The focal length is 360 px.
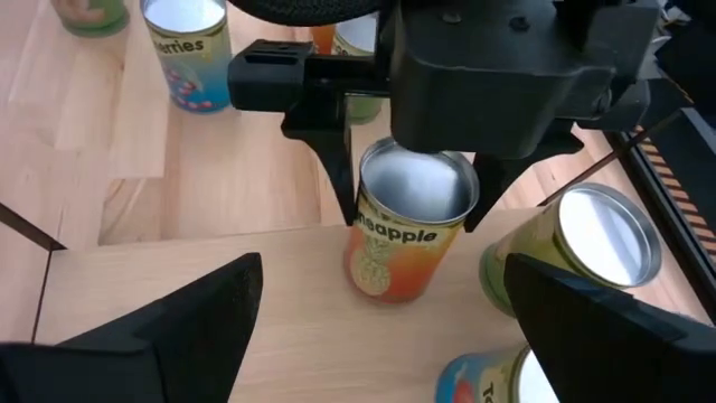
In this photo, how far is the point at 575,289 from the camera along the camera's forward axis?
0.079 m

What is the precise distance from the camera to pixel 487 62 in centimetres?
9.5

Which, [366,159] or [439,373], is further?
[439,373]

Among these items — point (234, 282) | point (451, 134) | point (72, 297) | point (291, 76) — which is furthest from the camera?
point (72, 297)

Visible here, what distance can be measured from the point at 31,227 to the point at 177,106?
0.620 ft

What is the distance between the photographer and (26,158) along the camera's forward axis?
316 millimetres

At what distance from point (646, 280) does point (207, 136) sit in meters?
0.366

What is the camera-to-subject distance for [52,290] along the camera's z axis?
9.22 inches

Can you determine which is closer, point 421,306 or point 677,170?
point 421,306

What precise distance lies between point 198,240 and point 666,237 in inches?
19.35

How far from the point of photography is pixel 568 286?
81mm

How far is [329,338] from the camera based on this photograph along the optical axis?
0.825 feet

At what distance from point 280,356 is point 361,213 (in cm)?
11.6

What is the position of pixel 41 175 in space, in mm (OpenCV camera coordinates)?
(-272, -26, 312)

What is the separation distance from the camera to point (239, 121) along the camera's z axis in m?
0.374

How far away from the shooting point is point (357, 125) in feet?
1.312

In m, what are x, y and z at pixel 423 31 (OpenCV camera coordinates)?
(0.019, -0.048, 0.100)
